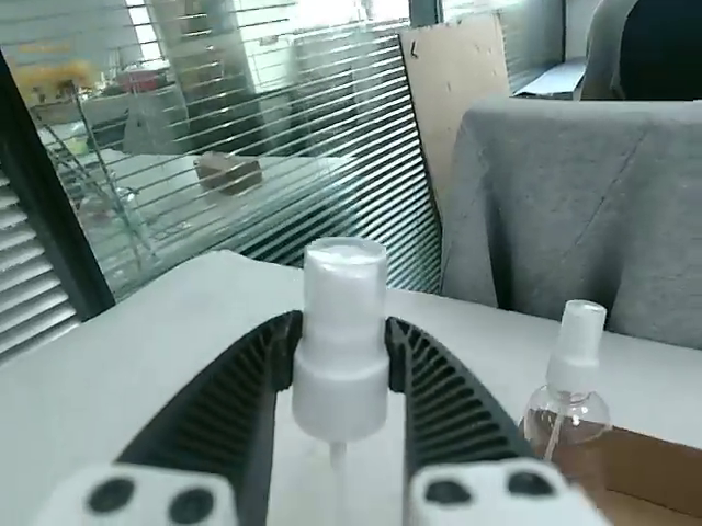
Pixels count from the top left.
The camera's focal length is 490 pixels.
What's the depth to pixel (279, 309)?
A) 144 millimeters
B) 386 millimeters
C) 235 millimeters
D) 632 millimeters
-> D) 632 millimeters
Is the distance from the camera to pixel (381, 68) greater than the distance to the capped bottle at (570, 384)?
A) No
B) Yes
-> B) Yes
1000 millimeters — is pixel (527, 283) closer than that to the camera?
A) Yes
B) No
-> A) Yes
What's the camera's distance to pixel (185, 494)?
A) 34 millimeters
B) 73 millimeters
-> B) 73 millimeters
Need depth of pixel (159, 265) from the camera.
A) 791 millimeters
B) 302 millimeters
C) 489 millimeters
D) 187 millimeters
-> A) 791 millimeters
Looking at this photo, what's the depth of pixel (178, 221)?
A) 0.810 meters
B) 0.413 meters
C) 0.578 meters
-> A) 0.810 meters
